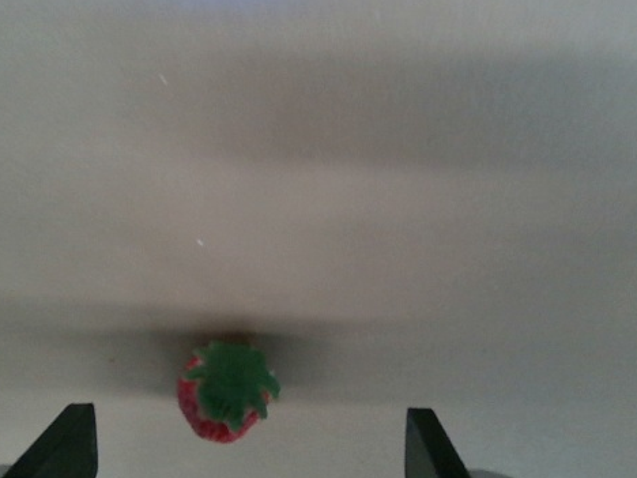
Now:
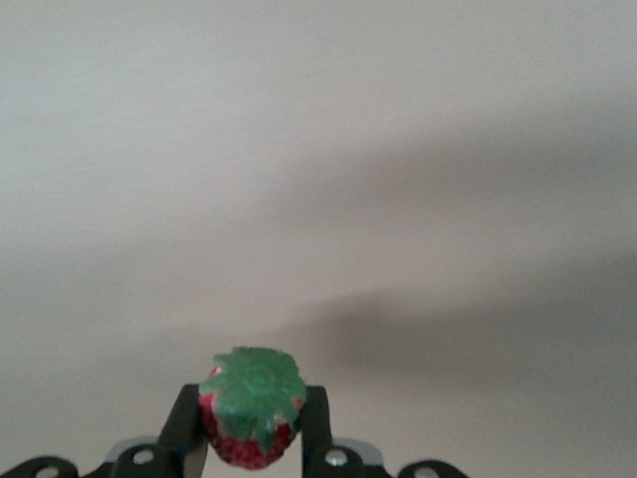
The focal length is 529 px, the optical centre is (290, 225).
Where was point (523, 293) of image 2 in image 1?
out of view
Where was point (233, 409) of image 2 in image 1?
moved
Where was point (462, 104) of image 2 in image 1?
out of view
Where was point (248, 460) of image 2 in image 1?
moved
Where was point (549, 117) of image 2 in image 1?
out of view
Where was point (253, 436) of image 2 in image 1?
moved
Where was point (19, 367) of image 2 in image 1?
out of view
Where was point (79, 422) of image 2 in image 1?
out of view
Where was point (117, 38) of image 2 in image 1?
out of view
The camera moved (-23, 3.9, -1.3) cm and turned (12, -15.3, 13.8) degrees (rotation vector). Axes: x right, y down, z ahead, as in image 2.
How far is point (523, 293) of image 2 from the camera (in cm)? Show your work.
Same point in image 1: out of view, so can't triangulate
Estimated depth ≈ 20.7 cm
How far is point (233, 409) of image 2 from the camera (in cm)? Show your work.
Same point in image 1: it moved, so can't triangulate
Estimated depth ≈ 13.8 cm
